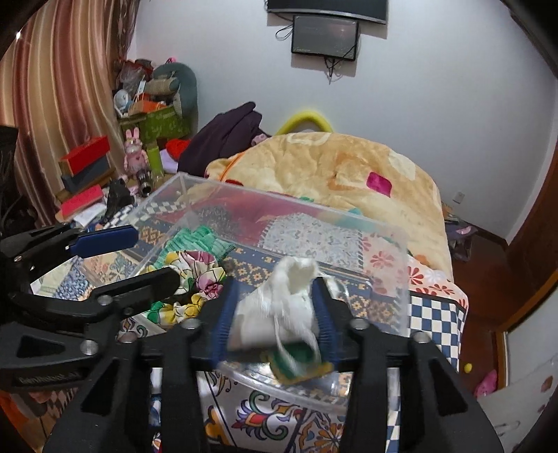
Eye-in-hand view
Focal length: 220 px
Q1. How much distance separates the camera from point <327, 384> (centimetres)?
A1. About 14.3 cm from the camera.

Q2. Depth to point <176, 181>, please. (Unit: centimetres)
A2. About 23.2 cm.

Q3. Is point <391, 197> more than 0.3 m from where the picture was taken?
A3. Yes

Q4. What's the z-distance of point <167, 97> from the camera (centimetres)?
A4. 128.5 cm or so.

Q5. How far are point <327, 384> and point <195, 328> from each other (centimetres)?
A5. About 13.8 cm, straight-line.

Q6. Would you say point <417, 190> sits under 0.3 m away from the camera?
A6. No

